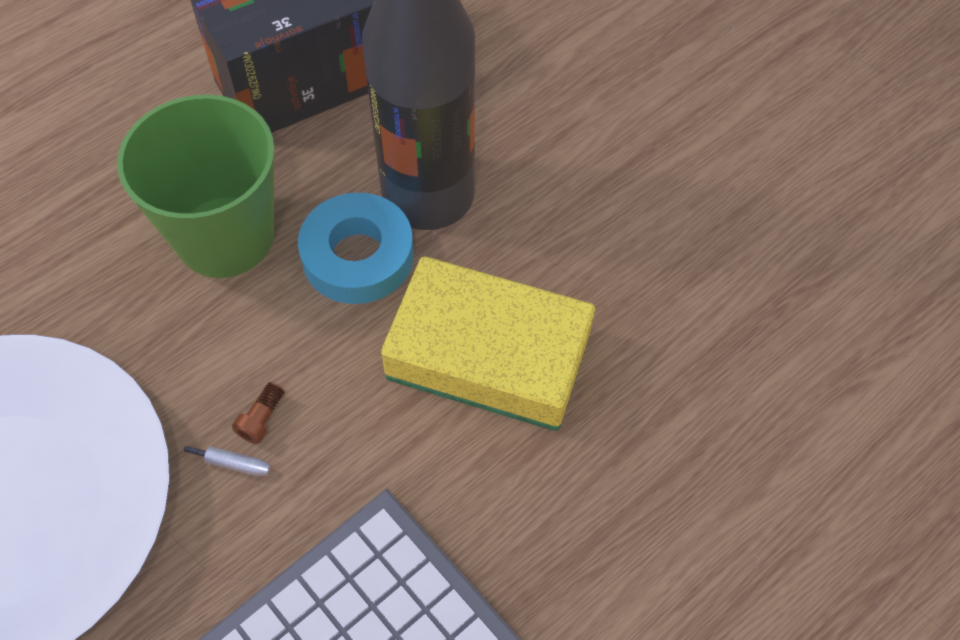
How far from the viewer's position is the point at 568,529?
1.912 feet

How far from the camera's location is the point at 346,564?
555 millimetres

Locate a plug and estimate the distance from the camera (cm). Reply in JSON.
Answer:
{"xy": [232, 460], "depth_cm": 59.1}

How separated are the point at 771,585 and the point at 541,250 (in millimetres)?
239

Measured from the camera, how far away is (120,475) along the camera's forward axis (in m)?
0.587

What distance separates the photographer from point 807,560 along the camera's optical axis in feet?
1.887

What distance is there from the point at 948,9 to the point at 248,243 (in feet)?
1.718

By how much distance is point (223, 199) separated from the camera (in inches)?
26.92

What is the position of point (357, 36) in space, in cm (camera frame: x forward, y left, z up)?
(68.3, 7.7, 17.9)

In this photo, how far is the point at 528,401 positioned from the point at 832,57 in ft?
1.165

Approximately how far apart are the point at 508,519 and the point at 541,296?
12.7 centimetres

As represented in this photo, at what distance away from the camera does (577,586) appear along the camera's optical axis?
56.8cm

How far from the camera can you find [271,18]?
2.169ft

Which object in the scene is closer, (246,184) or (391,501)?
(391,501)

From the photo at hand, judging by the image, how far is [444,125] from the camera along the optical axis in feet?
1.950

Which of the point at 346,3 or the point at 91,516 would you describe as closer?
the point at 91,516

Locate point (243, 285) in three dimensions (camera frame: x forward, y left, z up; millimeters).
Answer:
(657, 144, 21)

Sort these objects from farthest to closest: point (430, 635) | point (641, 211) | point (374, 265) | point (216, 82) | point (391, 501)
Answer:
point (216, 82)
point (641, 211)
point (374, 265)
point (391, 501)
point (430, 635)
